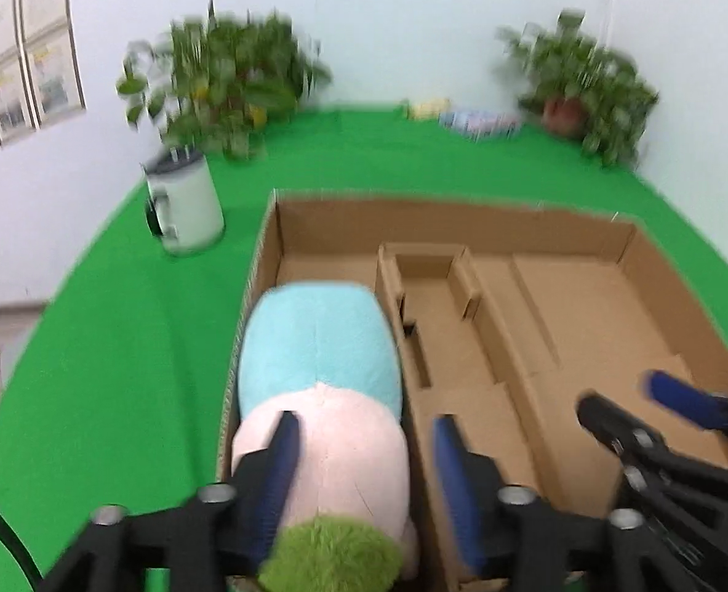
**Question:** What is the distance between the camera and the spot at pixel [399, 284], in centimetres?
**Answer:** 29.1 centimetres

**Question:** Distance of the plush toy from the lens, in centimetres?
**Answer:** 17.2 centimetres

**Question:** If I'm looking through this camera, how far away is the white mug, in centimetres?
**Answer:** 41.1 centimetres

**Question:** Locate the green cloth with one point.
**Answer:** [117, 358]

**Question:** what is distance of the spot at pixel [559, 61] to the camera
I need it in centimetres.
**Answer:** 79.3 centimetres

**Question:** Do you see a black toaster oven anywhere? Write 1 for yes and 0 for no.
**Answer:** 0

